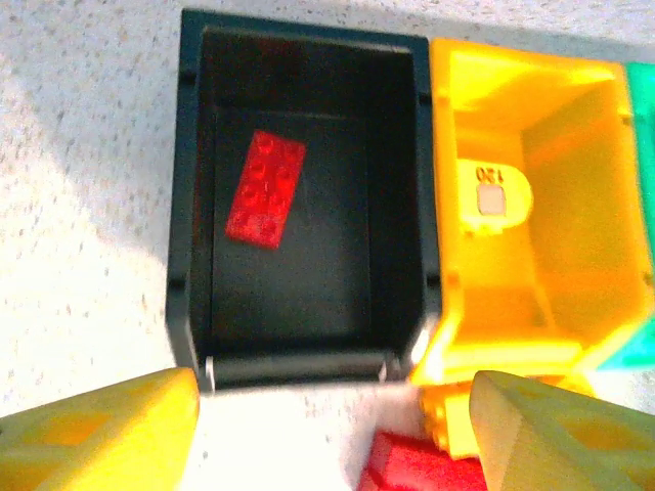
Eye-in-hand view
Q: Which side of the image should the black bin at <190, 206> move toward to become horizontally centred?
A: right
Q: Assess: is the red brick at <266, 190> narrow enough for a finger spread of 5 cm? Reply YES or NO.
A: YES
